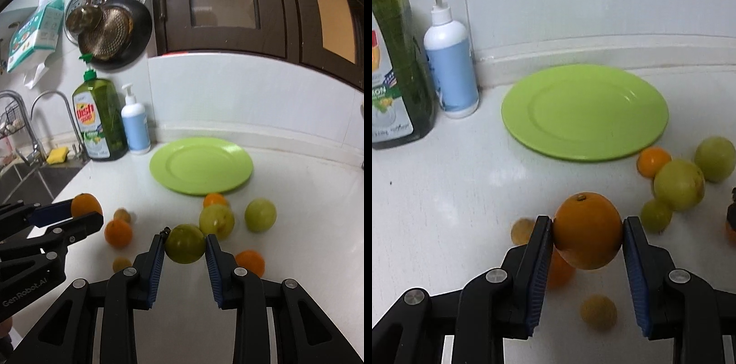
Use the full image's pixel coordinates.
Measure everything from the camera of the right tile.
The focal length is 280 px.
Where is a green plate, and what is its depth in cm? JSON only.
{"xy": [518, 117], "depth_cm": 34.3}
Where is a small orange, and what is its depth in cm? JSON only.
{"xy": [653, 161], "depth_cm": 28.1}
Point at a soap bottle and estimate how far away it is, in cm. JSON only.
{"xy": [377, 63], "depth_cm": 23.9}
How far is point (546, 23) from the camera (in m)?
0.406
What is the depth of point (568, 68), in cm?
43.9
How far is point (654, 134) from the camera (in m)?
0.325
